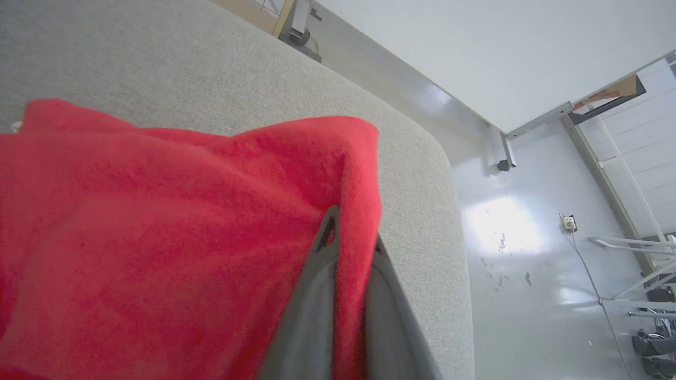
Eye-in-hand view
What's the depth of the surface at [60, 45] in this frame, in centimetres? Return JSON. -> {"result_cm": 17.0}
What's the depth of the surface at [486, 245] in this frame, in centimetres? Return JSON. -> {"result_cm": 108.2}
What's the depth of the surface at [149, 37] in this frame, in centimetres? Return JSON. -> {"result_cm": 21.1}
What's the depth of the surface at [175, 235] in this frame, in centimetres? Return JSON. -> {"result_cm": 13.1}
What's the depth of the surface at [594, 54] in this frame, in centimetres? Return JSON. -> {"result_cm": 91.1}
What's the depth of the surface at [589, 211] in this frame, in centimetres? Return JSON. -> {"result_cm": 202.7}
